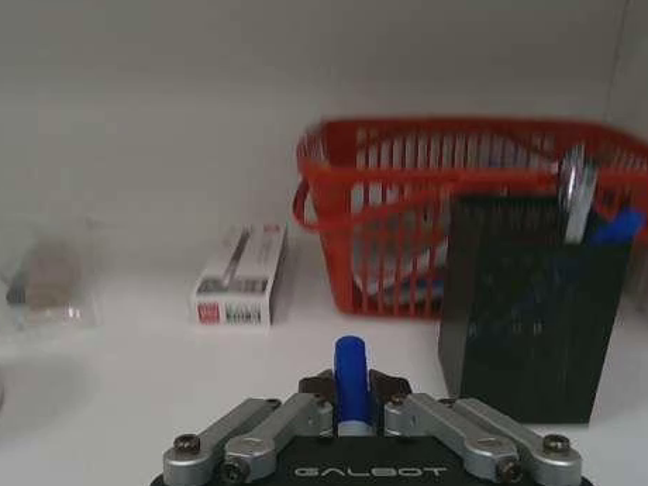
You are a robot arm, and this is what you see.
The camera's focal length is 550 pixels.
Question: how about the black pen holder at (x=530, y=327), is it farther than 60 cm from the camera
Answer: no

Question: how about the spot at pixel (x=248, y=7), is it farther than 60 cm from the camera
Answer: no

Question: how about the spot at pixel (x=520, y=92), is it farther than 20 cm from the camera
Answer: yes

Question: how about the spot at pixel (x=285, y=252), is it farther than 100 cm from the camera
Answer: no

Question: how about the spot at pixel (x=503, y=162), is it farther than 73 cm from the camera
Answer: no

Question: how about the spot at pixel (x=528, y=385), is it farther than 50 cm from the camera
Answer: no

